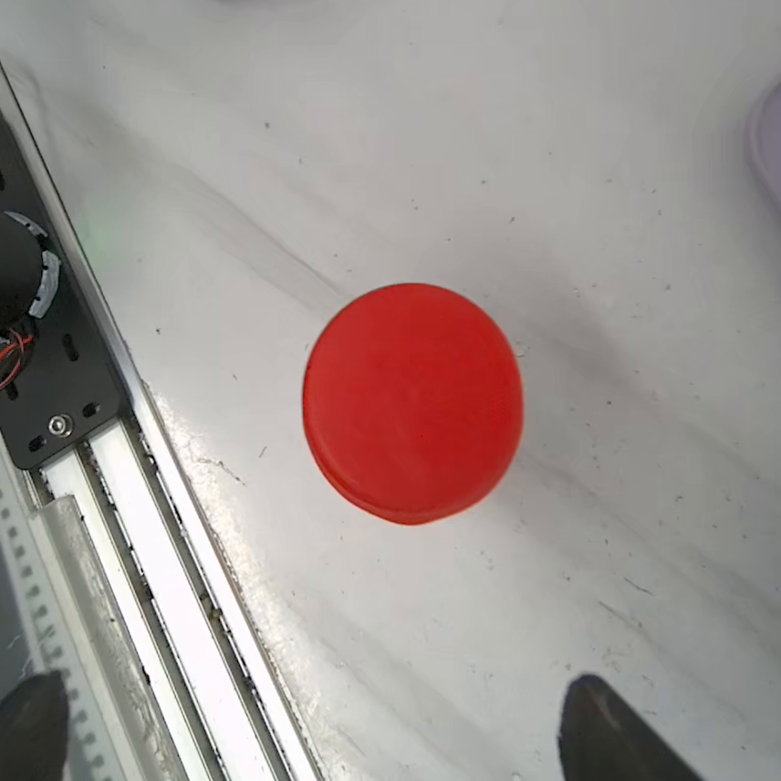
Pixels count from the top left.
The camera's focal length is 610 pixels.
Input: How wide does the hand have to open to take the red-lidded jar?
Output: ~6.4 cm
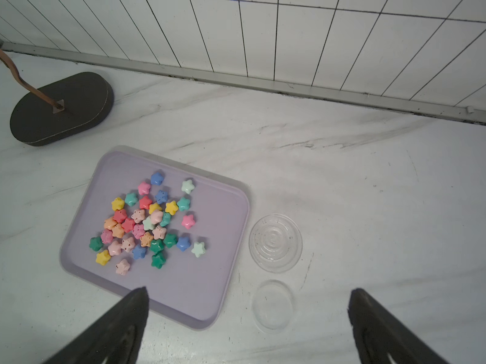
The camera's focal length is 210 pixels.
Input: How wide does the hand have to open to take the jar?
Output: ~9.1 cm
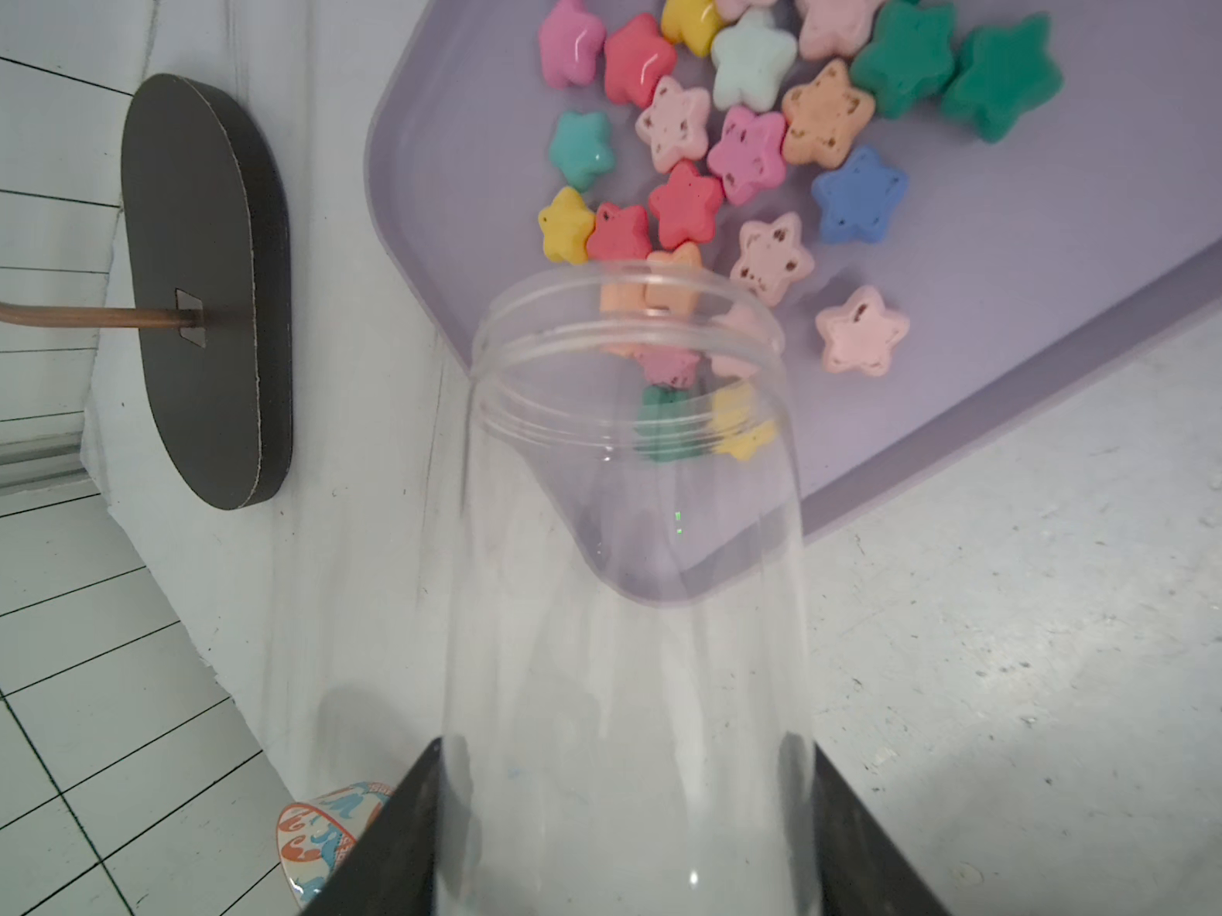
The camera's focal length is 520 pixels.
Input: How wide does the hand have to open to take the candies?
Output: ~2.0 cm
